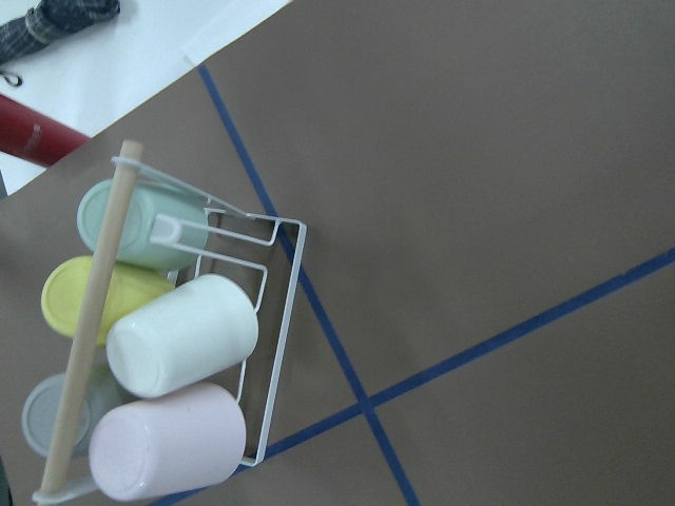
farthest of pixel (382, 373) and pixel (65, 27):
Pixel (65, 27)
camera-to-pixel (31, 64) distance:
30 inches
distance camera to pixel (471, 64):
17 inches
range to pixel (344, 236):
18 inches
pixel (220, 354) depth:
14 inches
